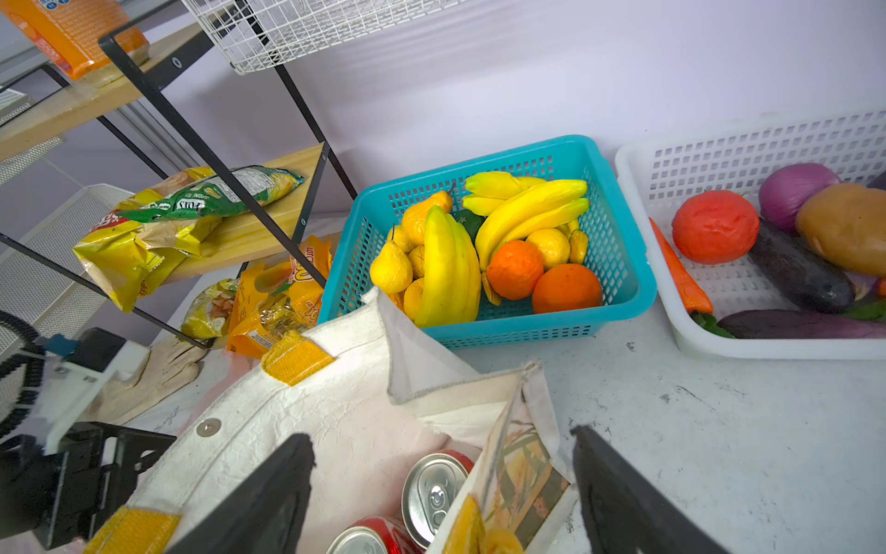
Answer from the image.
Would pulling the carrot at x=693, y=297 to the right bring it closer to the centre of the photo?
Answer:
No
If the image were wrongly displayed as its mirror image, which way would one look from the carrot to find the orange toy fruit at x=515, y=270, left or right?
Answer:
Right
